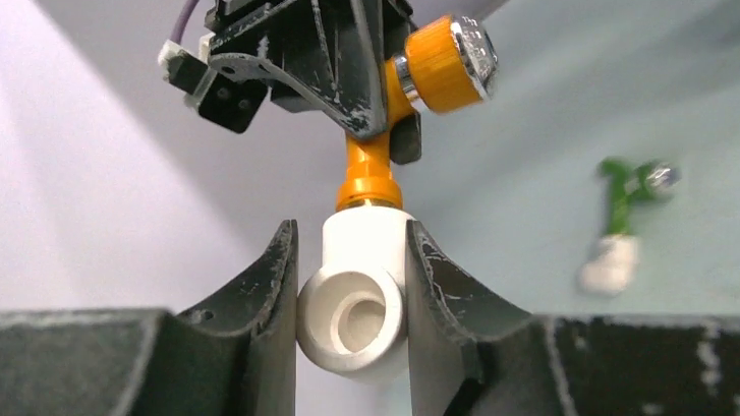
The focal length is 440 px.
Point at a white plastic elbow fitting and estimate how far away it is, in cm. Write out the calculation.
Location: (608, 273)
Edges: (595, 292), (630, 236)
Span in pixels = √((630 - 595)² + (292 - 236)²) = 66 px
Real span ≈ 7.1 cm
Distance from the camera = focal length × real span / span in pixels = 440 × 7.1 / 66 = 47.3 cm
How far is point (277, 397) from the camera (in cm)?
7.0
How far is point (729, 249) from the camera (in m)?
0.401
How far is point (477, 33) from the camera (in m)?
0.176
